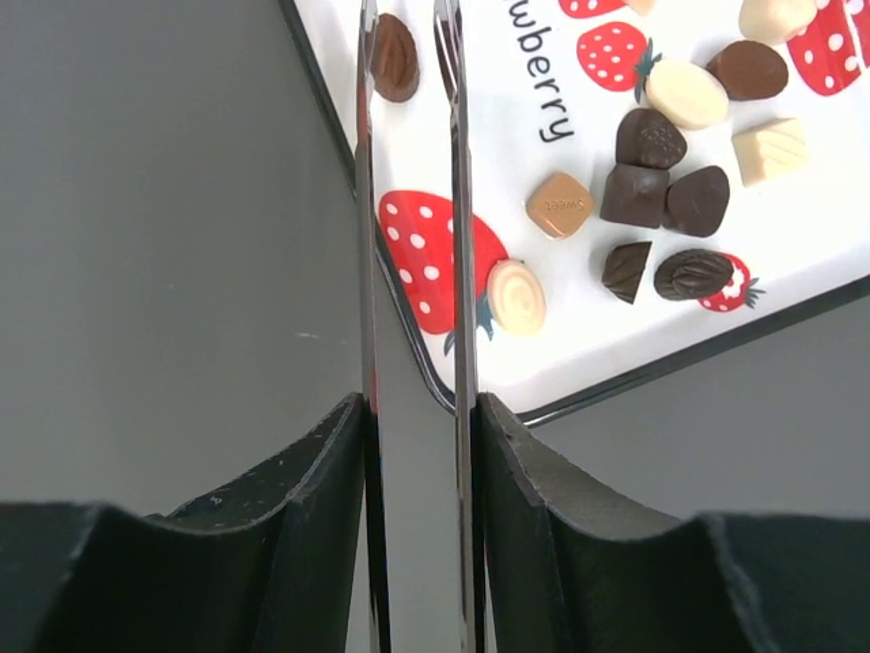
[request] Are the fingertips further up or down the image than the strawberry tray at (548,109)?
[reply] down
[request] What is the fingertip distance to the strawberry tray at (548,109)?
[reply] 174 mm
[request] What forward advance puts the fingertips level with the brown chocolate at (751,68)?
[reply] 168 mm
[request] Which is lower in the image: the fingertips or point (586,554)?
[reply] point (586,554)
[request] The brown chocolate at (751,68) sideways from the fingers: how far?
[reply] right 150 mm
